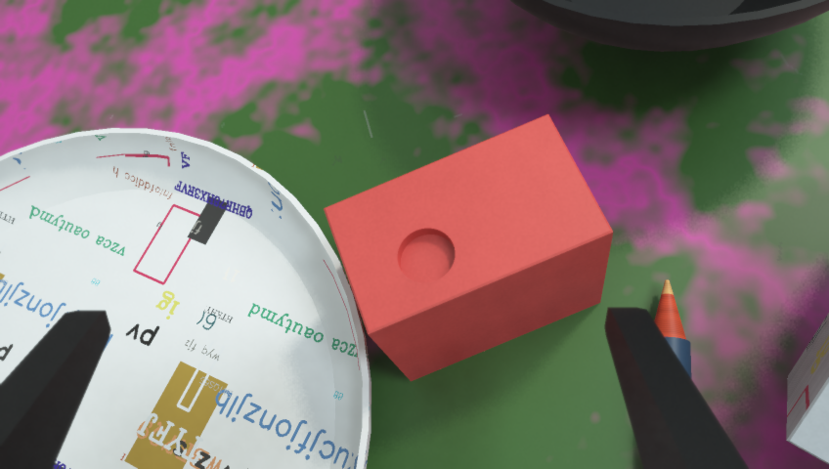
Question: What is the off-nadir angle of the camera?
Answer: 25°

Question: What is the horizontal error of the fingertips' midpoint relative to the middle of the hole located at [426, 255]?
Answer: 0.03 meters

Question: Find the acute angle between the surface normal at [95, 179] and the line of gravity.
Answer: 35°

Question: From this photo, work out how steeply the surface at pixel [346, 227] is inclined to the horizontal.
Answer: 0°

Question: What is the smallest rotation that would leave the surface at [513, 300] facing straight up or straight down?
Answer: 90°

